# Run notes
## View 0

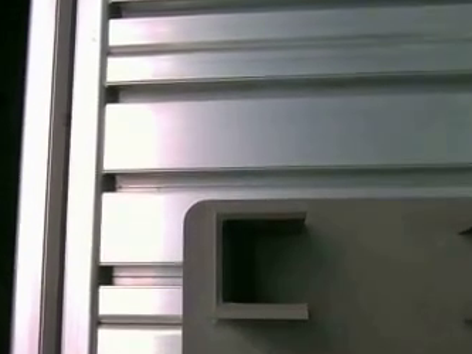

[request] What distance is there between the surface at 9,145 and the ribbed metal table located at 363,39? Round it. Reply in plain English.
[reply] The surface at 9,145 and the ribbed metal table located at 363,39 are 42 in apart.
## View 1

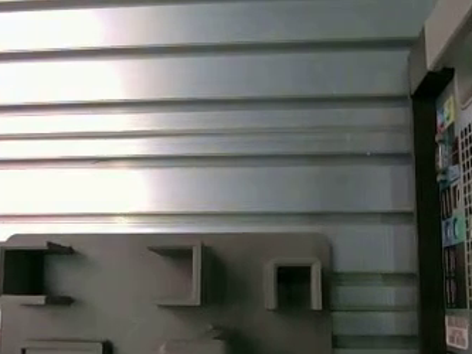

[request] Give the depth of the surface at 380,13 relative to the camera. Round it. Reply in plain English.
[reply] The estimated depth of the surface at 380,13 from the camera is 15 in.
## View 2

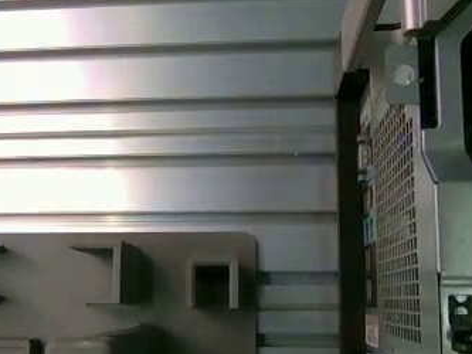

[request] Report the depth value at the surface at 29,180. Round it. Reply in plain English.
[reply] In camera coordinates, the surface at 29,180 has a depth of 15 in.
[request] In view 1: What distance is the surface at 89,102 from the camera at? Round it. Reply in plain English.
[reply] The distance from the camera to the surface at 89,102 comes out to 16 in.
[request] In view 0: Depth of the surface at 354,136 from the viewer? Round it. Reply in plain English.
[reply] The surface at 354,136 is at a depth of 9 in.
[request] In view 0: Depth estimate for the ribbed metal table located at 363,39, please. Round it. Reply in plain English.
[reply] Relative to the camera, the ribbed metal table located at 363,39 sits at a depth of 10 in.
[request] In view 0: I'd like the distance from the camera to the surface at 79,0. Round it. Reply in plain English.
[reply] The camera is separated from the surface at 79,0 by 10 in.
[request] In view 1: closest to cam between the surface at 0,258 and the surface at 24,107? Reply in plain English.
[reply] For the surface at 0,258 versus the surface at 24,107, closer to the camera is the surface at 0,258.
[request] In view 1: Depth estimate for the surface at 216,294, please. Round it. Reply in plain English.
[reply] The surface at 216,294 is at a depth of 14 in.
